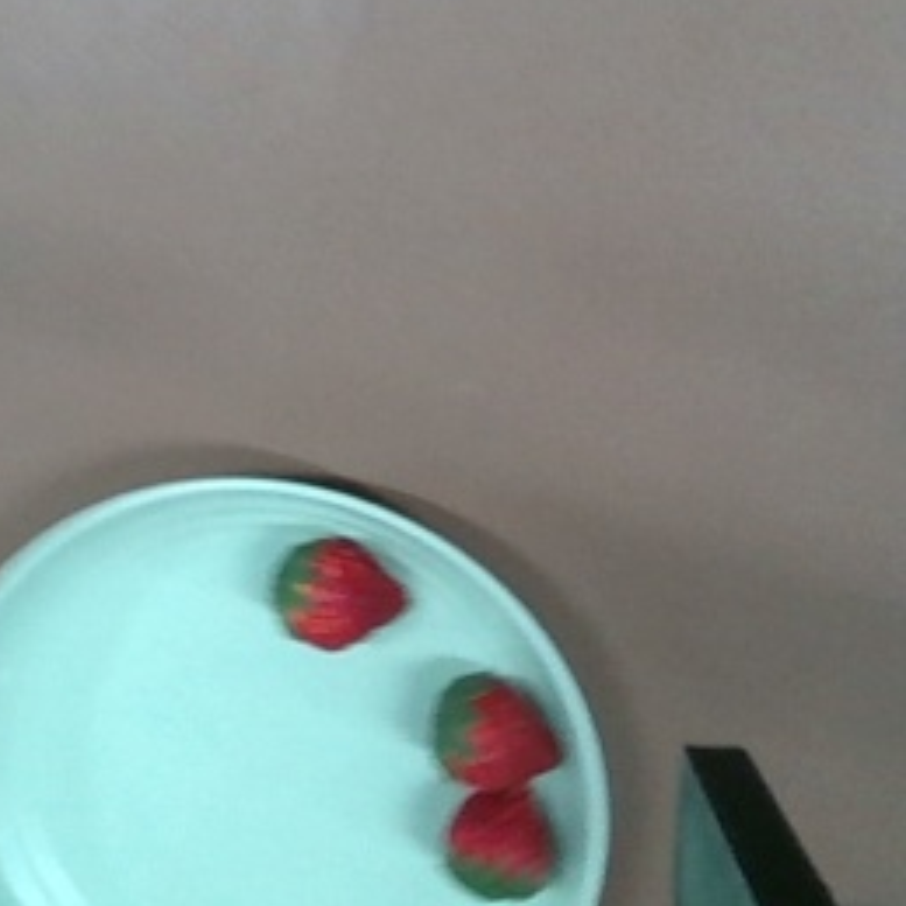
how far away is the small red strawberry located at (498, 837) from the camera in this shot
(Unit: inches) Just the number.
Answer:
14.8
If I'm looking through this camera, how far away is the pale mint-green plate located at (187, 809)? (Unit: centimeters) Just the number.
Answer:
41.4
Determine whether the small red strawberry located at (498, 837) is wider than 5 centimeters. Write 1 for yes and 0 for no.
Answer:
0
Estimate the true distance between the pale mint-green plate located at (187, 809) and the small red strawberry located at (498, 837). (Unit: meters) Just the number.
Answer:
0.099
